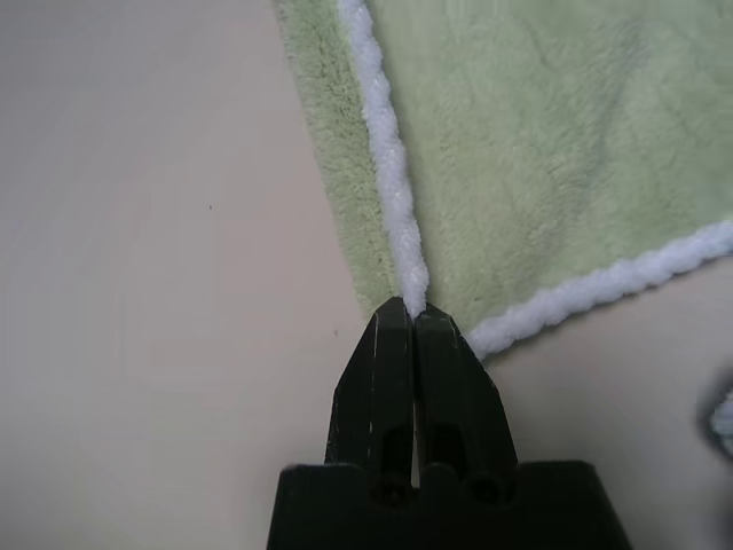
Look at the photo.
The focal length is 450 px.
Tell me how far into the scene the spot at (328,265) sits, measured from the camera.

0.124 metres

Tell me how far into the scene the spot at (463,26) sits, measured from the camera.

0.121 metres

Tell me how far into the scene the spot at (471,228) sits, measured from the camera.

0.113 metres

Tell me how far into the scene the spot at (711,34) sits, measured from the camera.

0.116 metres

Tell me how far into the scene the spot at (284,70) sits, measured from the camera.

0.132 metres

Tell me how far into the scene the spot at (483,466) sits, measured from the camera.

0.069 metres

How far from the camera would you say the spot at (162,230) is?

0.125 metres

